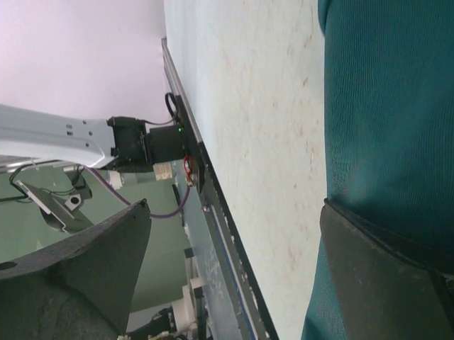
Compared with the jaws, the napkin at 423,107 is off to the right.
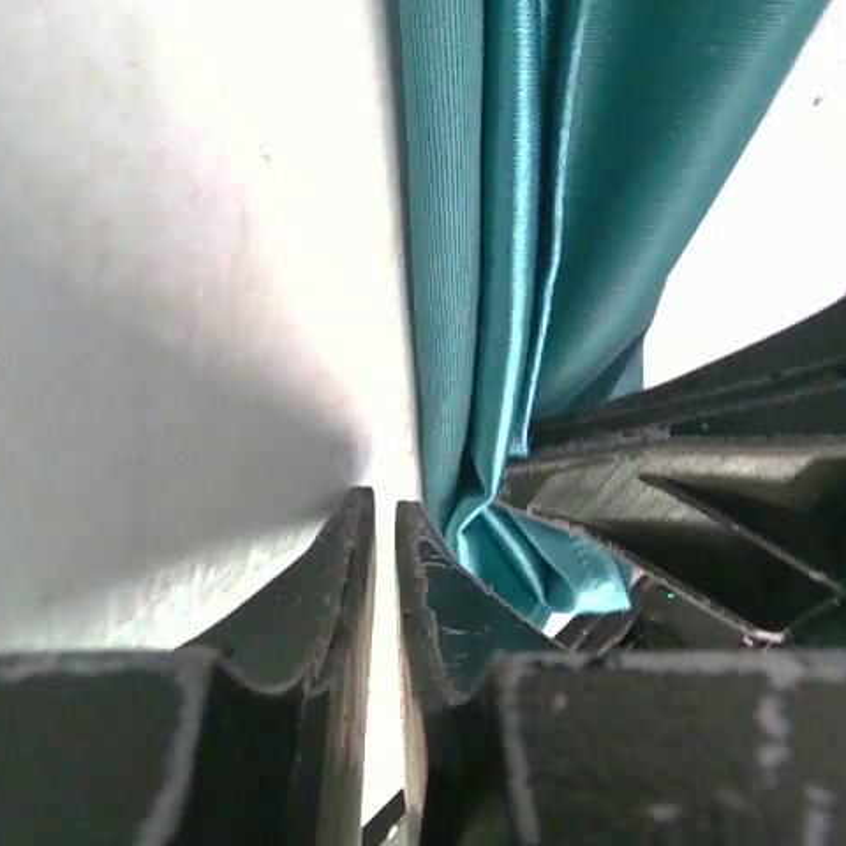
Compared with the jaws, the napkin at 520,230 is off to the right.
